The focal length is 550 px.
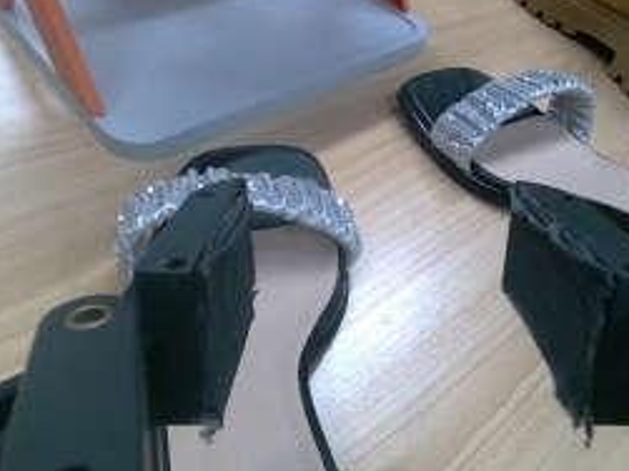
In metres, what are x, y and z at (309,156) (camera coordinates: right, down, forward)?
(-0.002, -0.040, 0.275)

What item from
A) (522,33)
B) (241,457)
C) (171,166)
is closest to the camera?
(241,457)

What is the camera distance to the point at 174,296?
0.257 ft

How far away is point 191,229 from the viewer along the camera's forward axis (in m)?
0.090

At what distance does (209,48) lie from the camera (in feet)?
1.093

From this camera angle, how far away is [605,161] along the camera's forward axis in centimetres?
30.2

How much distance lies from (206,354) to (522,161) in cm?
26.3

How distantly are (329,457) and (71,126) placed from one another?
0.217 metres

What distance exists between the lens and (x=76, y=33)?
1.054 feet

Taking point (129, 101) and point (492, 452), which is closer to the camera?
point (492, 452)

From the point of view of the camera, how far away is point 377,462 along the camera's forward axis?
0.663 feet

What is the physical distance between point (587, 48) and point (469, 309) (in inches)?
11.71

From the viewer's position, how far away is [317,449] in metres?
0.163

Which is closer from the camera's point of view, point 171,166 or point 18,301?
point 18,301

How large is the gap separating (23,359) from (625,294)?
0.206 meters

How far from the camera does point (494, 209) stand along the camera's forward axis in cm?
29.6

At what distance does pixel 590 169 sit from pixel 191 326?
0.283m

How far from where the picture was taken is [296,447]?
16.4 cm

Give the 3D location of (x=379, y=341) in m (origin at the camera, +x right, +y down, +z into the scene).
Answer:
(0.028, 0.046, 0.234)

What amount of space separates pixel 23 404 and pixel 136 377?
0.012m

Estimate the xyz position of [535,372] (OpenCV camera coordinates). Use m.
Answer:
(0.098, 0.060, 0.235)

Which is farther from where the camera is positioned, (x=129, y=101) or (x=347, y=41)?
(x=347, y=41)

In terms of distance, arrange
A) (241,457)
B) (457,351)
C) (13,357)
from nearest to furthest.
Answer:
(241,457) → (13,357) → (457,351)
